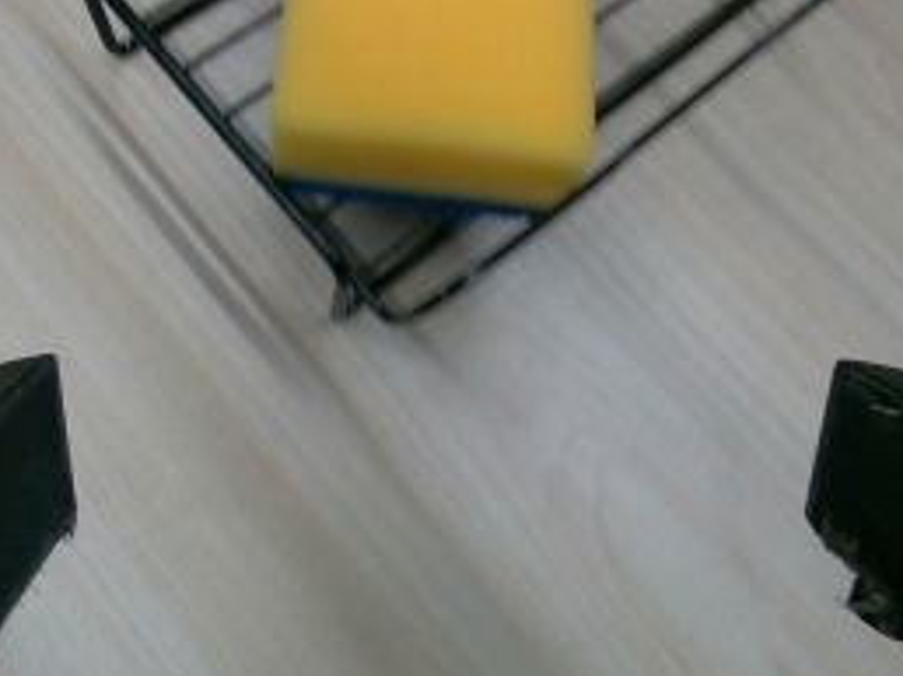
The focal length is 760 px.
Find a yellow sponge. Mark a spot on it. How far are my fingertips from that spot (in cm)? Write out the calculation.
Where the fingertips would meet: pixel (429, 376), depth ~ 11.2 cm
Yellow sponge: pixel (435, 57), depth ~ 15.6 cm
Ahead = object depth - fingertip depth = 15.6 - 11.2 = 4.4 cm
Right of the fingertips ~ 0.5 cm
Down from the fingertips ~ -6.3 cm
Distance = sqrt(ahead**2 + right**2 + down**2) = sqrt(4.4**2 + 0.5**2 + (-6.3)**2) = 7.7 cm
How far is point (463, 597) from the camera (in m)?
0.200
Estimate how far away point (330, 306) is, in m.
0.217
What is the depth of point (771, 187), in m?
0.242
